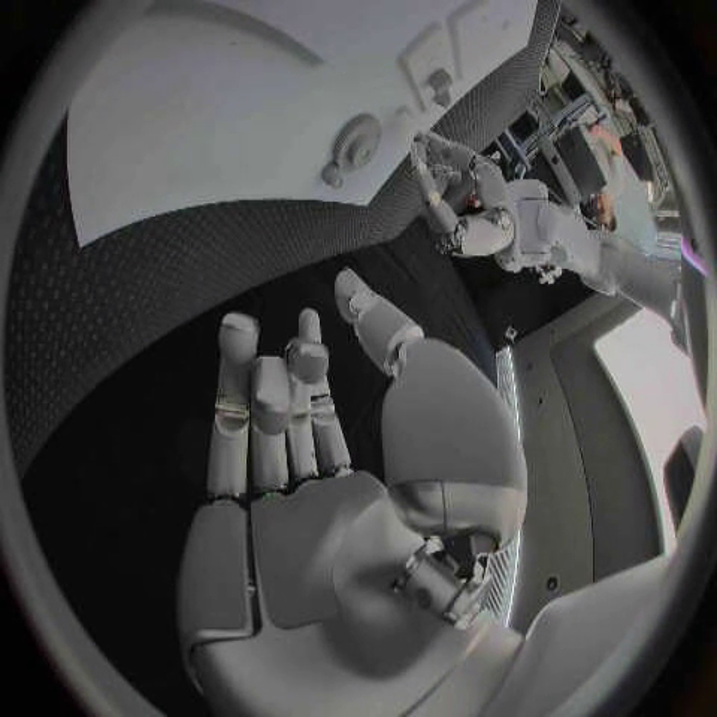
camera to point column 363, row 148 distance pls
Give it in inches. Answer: 6.8 in
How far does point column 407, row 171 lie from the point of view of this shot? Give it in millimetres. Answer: 330 mm
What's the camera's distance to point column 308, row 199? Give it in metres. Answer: 0.218 m
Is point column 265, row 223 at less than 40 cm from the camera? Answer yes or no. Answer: yes
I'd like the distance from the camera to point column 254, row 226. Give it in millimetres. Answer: 191 mm
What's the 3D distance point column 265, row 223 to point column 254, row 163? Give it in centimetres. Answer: 8.2 cm
